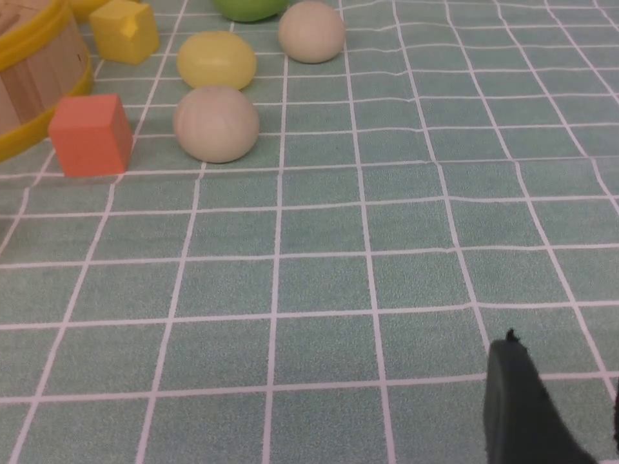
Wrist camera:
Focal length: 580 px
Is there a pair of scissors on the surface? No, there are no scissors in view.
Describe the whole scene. A grey-green surface with a pale grid of lines fills most of the view. Several small rounded and block-like objects in pink, yellow, green and orange-red sit toward the top left, beside part of a brown object with a yellow edge. Dark gripper fingers show at the lower right.
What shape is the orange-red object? Roughly a cube
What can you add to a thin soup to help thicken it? A little cornflour mixed with water
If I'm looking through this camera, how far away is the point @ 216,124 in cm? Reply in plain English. Depth: 35.1cm.
